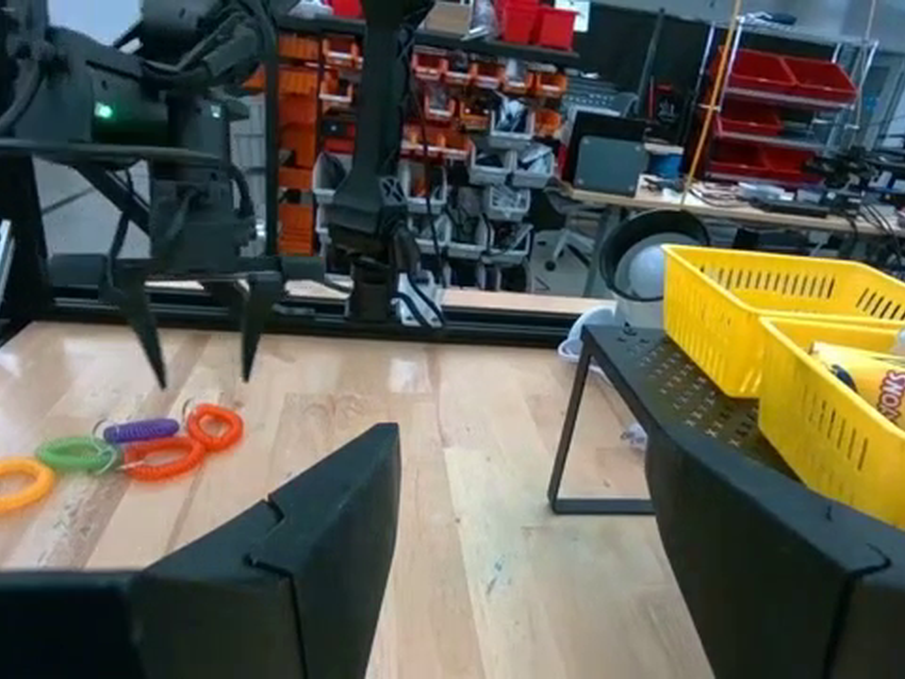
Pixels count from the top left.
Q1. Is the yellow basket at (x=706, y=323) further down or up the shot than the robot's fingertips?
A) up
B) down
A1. A)

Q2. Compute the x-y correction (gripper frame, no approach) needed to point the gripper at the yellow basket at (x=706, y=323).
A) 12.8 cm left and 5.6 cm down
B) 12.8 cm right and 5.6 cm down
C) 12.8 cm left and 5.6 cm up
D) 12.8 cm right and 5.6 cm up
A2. B)

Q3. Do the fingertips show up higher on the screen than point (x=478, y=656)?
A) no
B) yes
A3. B)

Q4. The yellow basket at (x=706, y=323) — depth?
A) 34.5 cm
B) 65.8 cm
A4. A)

